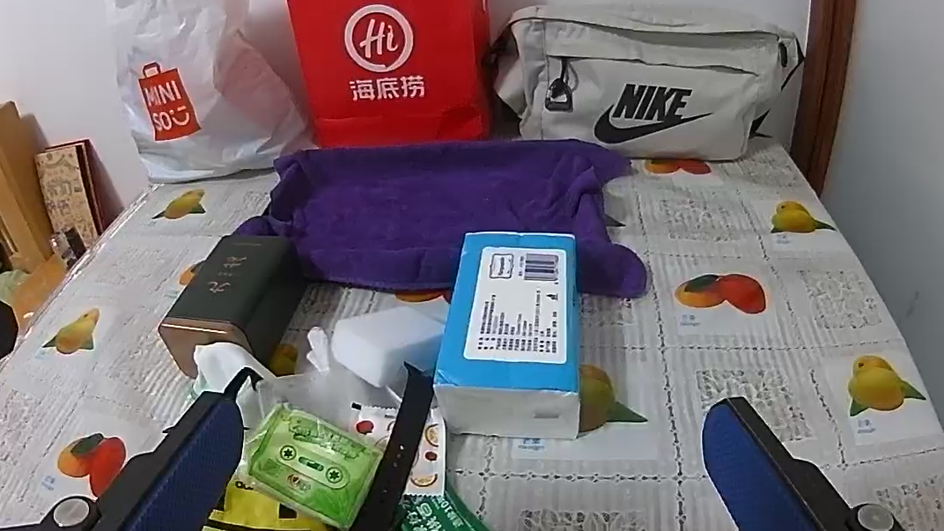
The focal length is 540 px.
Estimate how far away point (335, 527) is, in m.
0.296
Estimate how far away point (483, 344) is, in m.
0.341
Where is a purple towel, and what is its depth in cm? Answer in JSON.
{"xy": [372, 217], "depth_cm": 56.8}
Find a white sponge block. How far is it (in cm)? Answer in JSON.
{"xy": [372, 344], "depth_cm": 35.4}
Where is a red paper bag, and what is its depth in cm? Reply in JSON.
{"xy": [386, 15], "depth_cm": 59.1}
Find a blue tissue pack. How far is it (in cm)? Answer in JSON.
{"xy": [508, 357], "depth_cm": 33.1}
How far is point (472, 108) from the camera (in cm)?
65.2
